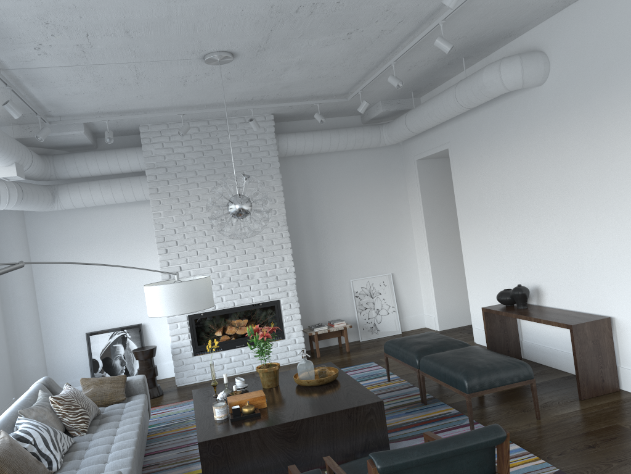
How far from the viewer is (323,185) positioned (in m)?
7.80

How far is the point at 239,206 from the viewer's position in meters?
4.51

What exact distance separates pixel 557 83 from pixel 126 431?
4.55 meters

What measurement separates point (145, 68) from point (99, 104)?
1.17 meters

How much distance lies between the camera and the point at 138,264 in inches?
282

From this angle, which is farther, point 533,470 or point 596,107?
point 596,107

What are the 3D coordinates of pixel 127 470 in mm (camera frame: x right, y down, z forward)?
(-1128, 1398, 3276)

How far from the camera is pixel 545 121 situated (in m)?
5.02

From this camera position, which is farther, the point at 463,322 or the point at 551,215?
the point at 463,322

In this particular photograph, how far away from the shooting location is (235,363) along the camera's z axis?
270 inches

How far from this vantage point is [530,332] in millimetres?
5685

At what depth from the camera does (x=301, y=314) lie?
768 centimetres

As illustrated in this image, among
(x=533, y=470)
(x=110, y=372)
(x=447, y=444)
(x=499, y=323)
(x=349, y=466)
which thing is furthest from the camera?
(x=110, y=372)

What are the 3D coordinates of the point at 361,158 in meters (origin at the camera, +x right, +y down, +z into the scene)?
(0.67, -1.13, 7.95)

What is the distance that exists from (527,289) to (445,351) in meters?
1.20

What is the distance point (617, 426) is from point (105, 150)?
599cm

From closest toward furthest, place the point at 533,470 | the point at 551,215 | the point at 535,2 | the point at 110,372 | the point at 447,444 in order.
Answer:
1. the point at 447,444
2. the point at 533,470
3. the point at 535,2
4. the point at 551,215
5. the point at 110,372

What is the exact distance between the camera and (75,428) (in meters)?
4.04

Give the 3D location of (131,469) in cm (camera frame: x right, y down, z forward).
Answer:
(-111, 141, 331)

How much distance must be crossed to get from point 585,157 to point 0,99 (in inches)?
203

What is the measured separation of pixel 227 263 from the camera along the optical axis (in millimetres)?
6864

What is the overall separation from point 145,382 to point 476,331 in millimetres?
3925

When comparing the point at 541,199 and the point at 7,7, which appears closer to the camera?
the point at 7,7
